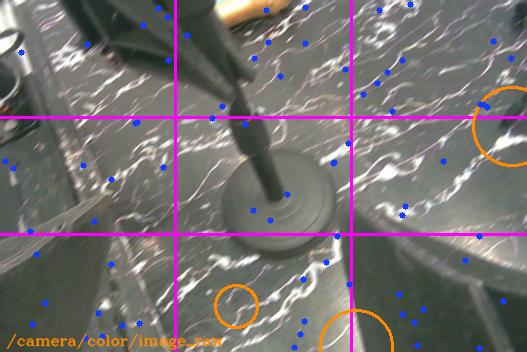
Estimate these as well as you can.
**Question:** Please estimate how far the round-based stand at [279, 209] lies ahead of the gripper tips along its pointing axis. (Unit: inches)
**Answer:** 4.8 inches

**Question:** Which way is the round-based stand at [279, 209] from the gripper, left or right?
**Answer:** Right

